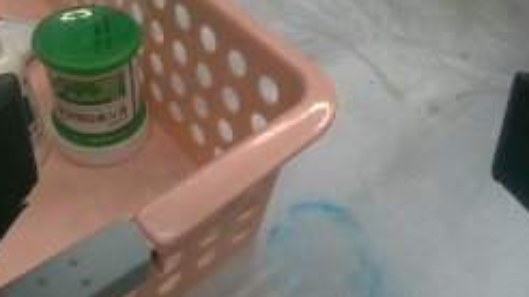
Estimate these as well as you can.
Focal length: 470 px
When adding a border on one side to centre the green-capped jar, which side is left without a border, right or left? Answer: right
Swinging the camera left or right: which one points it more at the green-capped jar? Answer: left
